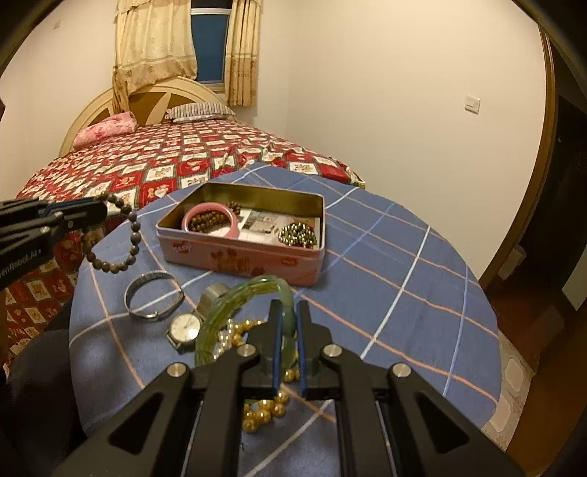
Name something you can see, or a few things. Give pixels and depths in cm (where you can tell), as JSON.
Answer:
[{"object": "watch", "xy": [185, 327], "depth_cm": 17.7}, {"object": "silver bangle", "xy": [154, 295]}, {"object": "round table", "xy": [385, 286], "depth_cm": 25.6}, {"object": "green jade bangle", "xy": [235, 305]}]

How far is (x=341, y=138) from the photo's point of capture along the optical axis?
67.71 inches

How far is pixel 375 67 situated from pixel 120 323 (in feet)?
6.206

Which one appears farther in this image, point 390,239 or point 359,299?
point 390,239

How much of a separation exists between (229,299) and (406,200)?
5.019 ft

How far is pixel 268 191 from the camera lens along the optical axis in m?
0.348

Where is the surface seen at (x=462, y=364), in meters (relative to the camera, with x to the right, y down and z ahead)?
(0.181, 0.117, 0.156)

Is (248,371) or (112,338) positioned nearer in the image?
(248,371)

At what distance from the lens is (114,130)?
1.207 m

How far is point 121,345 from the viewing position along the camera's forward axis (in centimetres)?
14.9

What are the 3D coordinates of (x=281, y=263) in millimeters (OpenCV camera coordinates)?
(-5, 13, 234)

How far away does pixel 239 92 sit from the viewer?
1.854 metres

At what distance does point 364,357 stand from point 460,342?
0.398 ft

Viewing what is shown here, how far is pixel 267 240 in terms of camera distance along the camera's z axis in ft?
1.019

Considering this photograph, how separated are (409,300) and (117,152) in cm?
126.4

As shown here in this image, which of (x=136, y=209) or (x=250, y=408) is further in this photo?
(x=136, y=209)

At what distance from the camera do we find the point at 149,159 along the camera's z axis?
598 mm

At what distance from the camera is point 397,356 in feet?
0.583
